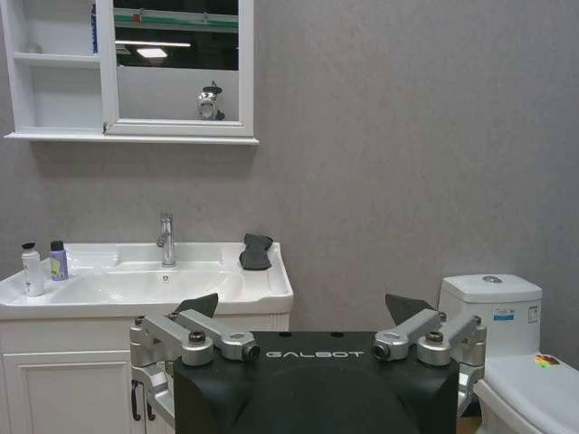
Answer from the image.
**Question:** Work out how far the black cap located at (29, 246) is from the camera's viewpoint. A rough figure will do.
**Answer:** 3ft.

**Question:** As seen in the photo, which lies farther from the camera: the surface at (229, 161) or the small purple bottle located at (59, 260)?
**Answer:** The surface at (229, 161).

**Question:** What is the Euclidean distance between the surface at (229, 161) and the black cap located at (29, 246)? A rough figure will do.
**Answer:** 2ft.

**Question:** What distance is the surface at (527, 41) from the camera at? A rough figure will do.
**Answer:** 4ft.

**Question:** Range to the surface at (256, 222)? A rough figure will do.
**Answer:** 4ft.

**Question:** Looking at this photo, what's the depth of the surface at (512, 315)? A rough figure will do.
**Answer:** 4ft.

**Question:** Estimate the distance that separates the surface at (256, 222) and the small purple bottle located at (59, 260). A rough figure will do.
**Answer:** 2ft.

